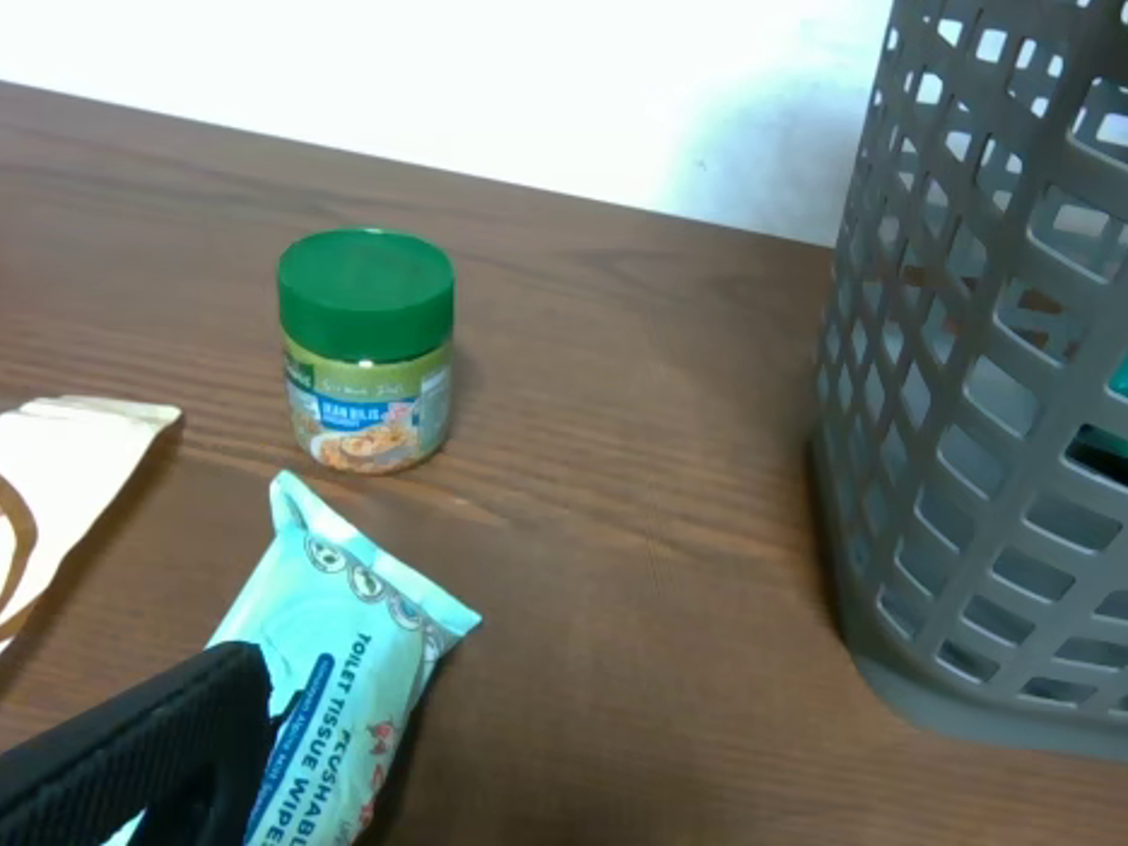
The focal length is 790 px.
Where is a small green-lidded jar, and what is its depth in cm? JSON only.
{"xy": [365, 278], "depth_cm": 29.7}
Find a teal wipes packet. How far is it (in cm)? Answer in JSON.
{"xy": [353, 625], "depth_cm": 22.4}
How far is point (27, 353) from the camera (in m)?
0.351
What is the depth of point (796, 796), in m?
0.258
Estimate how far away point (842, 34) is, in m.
0.526
